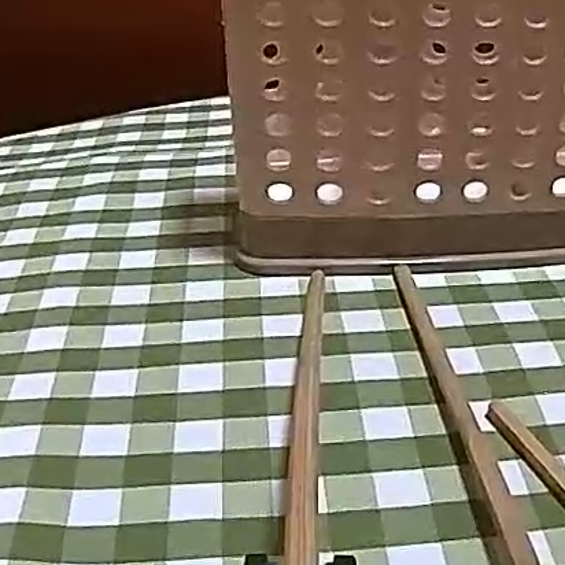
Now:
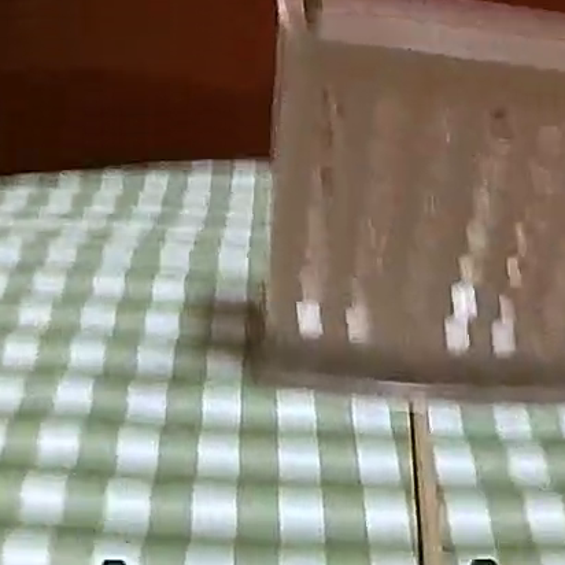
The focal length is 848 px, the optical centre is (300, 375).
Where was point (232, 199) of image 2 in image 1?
[209, 123]
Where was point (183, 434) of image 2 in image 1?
[167, 321]
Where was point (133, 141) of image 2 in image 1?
[115, 94]
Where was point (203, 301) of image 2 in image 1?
[183, 204]
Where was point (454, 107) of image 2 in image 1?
out of view
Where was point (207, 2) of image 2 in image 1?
out of view
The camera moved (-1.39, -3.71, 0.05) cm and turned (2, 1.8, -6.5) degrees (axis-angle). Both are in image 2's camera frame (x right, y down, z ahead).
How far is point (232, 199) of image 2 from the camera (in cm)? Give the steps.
Same point in image 1: (209, 123)
Lens distortion: too large to triangulate
Depth ≈ 51.2 cm
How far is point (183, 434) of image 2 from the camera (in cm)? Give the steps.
Same point in image 1: (167, 321)
Lens distortion: small
With the camera's turn undone = (167, 321) rotated by (-2, -1.8, 6.5) degrees = (145, 334)
Parallax in y = 334 − 434 = -100 px
Pixels from centre = 334 − 375 = -41 px
Depth = (focal length × move down − pixels from centre × move ahead) ÷ parallax = (848 × (-3.71) − (-41) × 0.05) ÷ (-100) = (-3146.08 − (-2.05)) ÷ (-100) = -3144.03 ÷ (-100) = 31.4 cm
